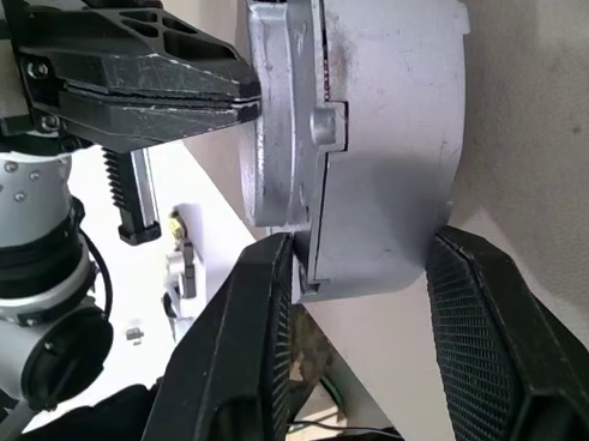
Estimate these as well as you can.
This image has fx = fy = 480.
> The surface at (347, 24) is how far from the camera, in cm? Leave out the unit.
7.7
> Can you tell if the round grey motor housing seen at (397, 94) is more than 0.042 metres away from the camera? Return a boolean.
true
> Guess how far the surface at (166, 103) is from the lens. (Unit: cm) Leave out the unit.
10.3
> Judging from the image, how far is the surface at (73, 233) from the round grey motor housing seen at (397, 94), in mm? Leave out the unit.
225
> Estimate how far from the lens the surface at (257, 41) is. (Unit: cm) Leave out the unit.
9.6
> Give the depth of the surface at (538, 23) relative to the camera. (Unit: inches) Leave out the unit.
3.6
